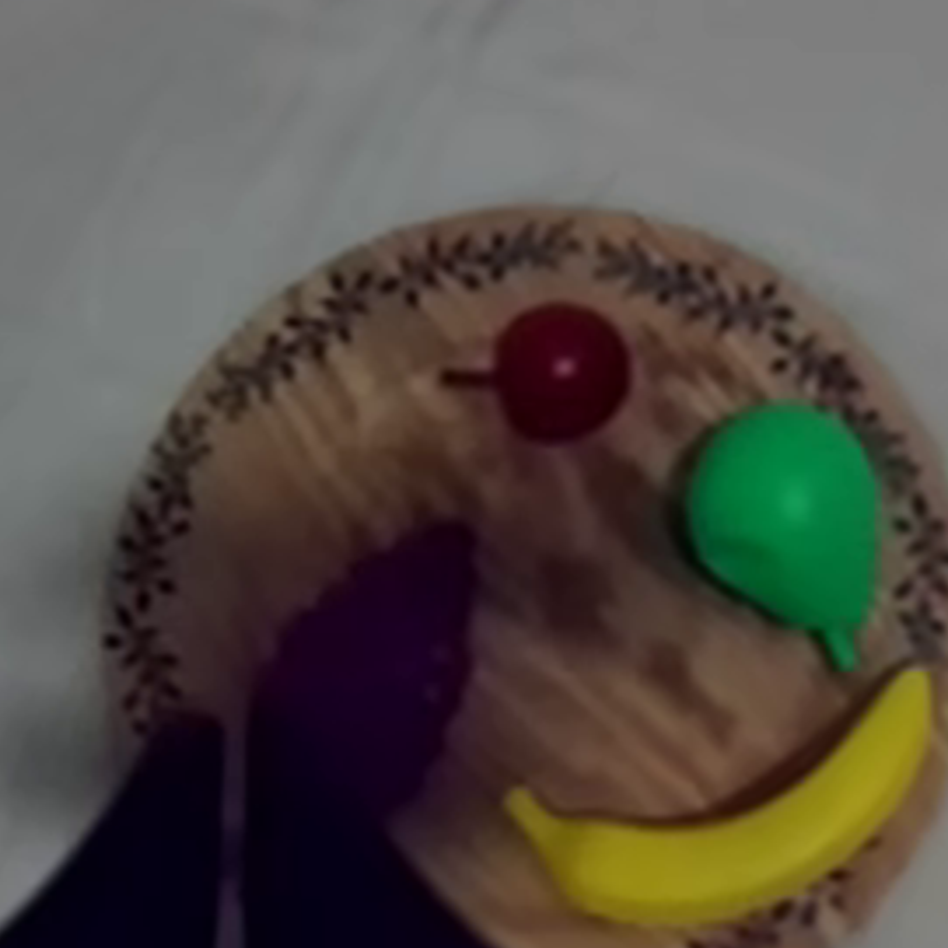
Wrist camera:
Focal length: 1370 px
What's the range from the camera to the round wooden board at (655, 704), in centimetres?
44.3cm
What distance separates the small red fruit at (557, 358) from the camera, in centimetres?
44.4cm
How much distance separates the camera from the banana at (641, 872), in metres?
0.399m
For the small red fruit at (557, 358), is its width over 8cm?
no
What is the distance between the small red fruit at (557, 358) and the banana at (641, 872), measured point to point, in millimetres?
169mm
